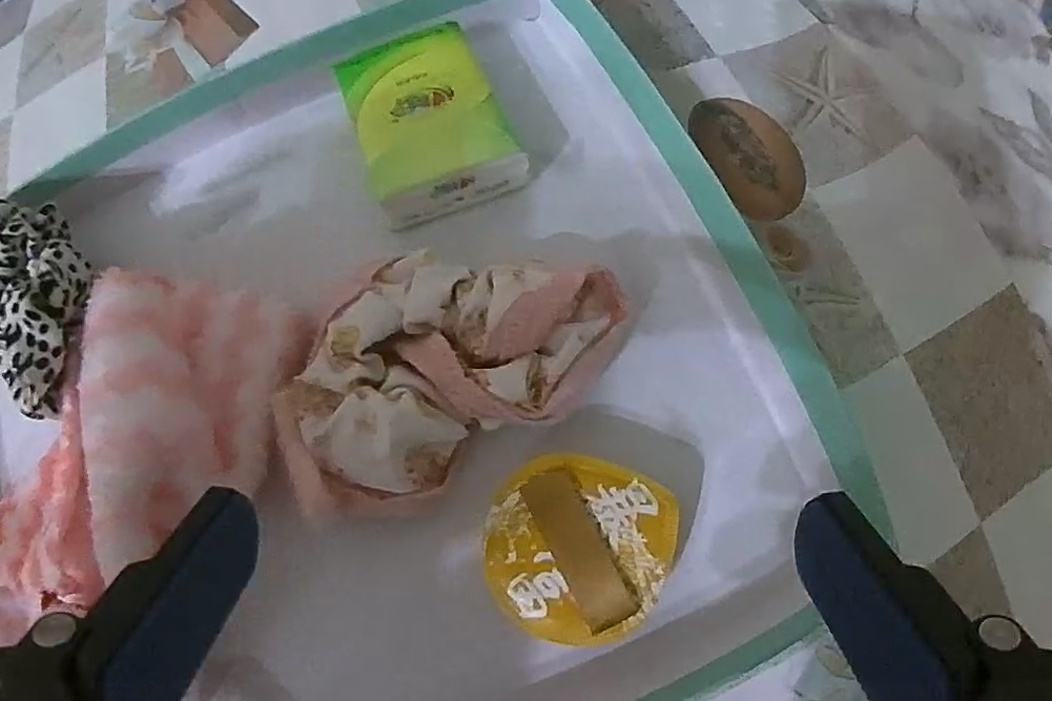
1. If the robot shifts sideways to the camera's right, does it go toward or away from the leopard-print scrunchie? Answer in JSON.
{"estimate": "away from"}
2. The leopard-print scrunchie never gets reached by a sideways scan starting at the image centre if the scan goes which way, right or left? Answer in JSON.
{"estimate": "right"}
3. Suppose the camera were aimed squarely at the round yellow packet near x=634, y=514. Which way, right or left, should it pan to center the green packet near x=435, y=139? Answer in JSON.
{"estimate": "left"}
4. If the round yellow packet near x=634, y=514 were stacked directly on top of the green packet near x=435, y=139, which way would the round yellow packet near x=634, y=514 have to shift sideways in the image: left or right? Answer in JSON.
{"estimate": "left"}
5. Discarding the one that sits higher in the picture, which of the leopard-print scrunchie or the round yellow packet near x=634, y=514 is kept? Answer in JSON.
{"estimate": "the round yellow packet"}
